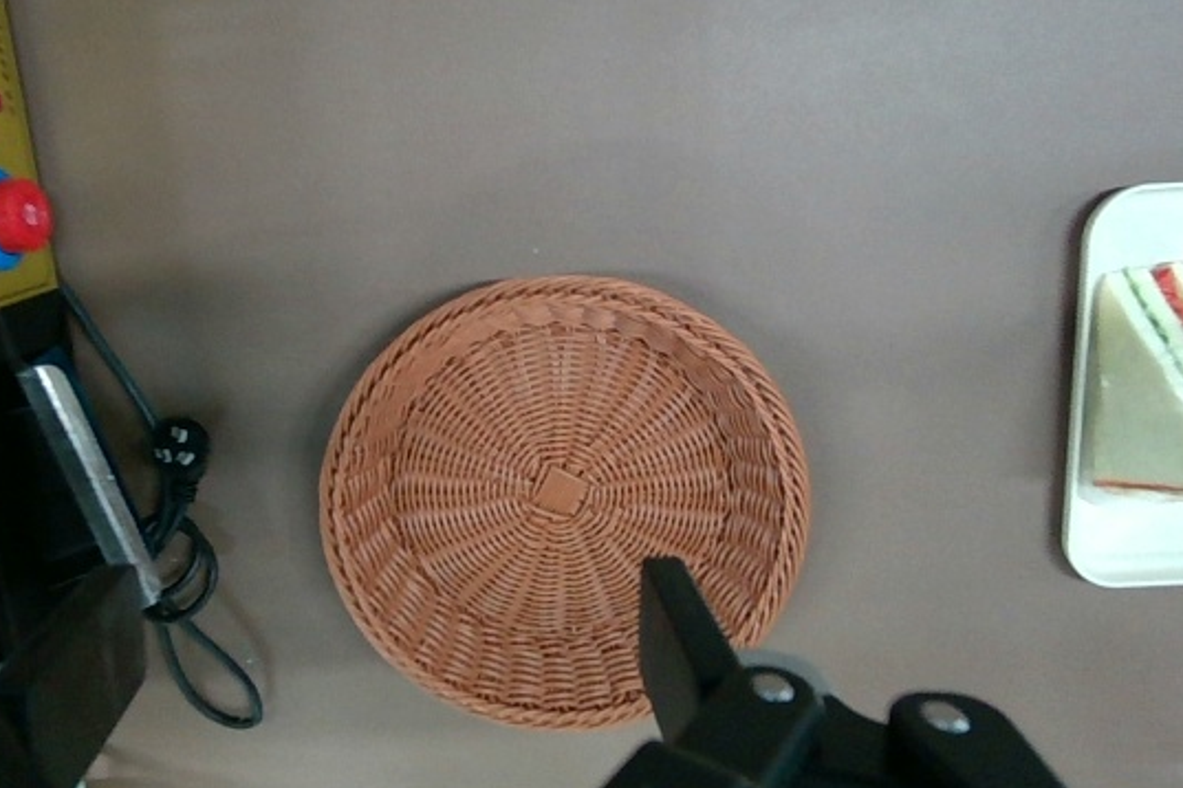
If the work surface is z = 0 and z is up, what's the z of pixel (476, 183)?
Its height is 0.00 meters.
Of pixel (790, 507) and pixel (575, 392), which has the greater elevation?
It's pixel (790, 507).
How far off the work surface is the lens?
It's 0.53 meters up.
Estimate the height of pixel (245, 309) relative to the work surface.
Its height is 0.00 meters.
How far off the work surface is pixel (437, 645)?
It's 0.04 meters up.
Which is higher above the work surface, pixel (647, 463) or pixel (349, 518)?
It's pixel (349, 518).
